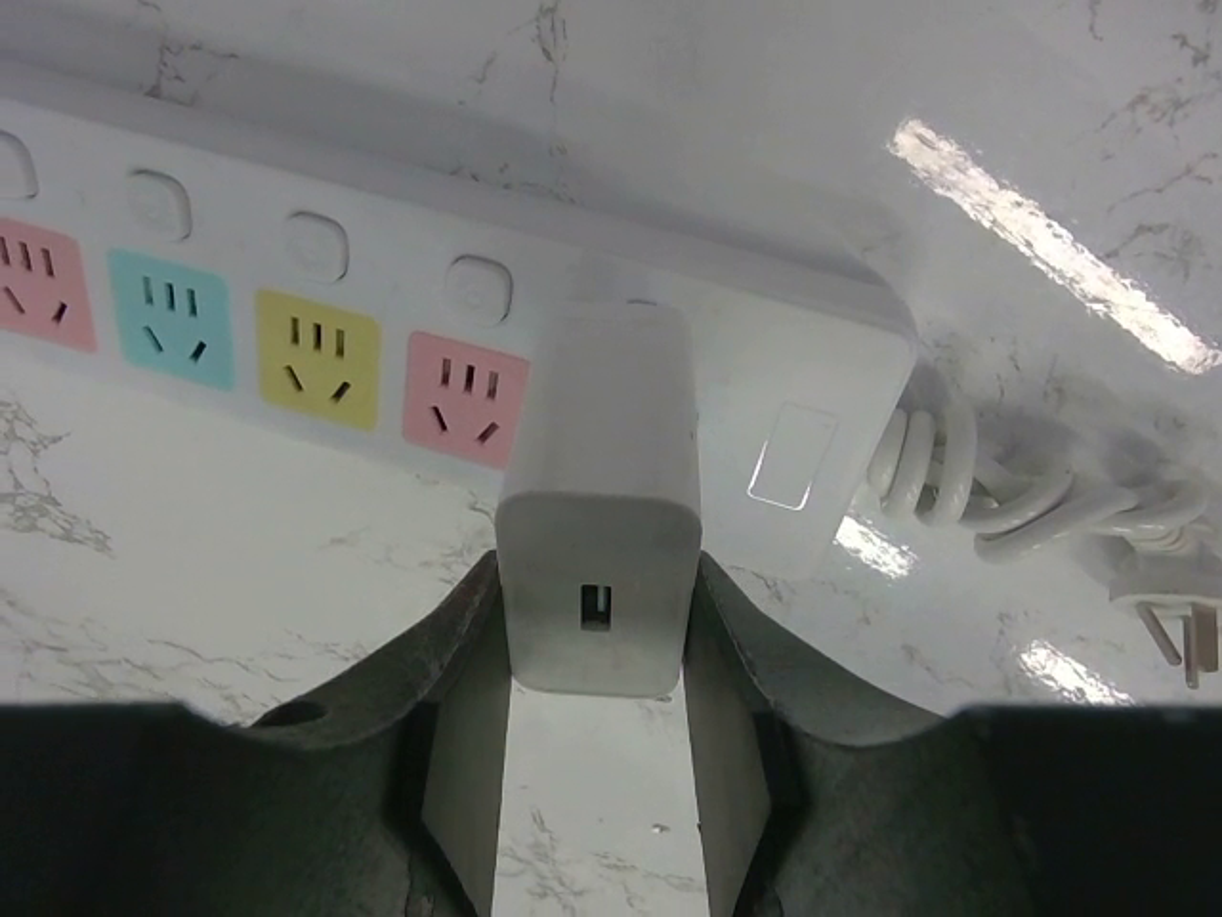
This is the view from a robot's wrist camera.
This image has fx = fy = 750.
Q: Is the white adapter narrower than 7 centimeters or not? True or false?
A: True.
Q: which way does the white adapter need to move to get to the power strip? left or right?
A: right
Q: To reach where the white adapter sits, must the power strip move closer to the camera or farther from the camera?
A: closer
